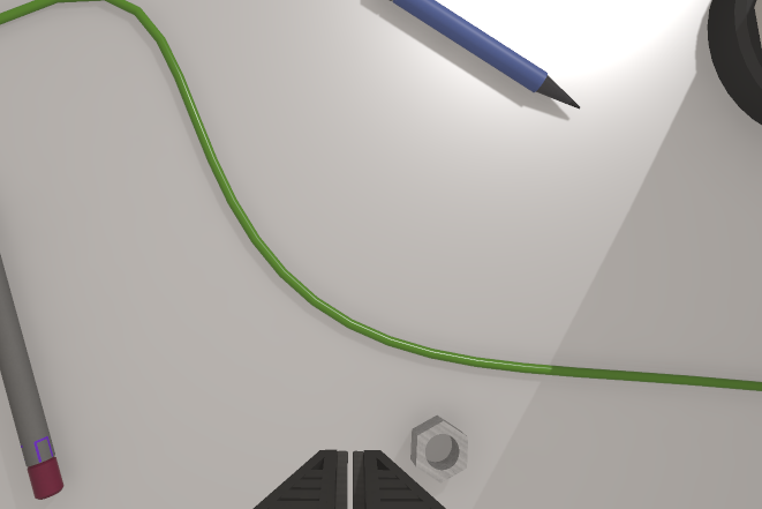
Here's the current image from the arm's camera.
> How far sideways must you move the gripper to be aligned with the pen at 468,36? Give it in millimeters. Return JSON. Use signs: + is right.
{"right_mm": 47}
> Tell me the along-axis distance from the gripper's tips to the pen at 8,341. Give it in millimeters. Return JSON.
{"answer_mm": 93}
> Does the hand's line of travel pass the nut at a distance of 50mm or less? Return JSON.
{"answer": false}
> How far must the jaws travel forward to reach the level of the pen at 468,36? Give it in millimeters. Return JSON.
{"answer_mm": 143}
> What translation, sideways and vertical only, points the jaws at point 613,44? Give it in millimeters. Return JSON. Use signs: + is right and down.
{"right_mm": 112, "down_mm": -96}
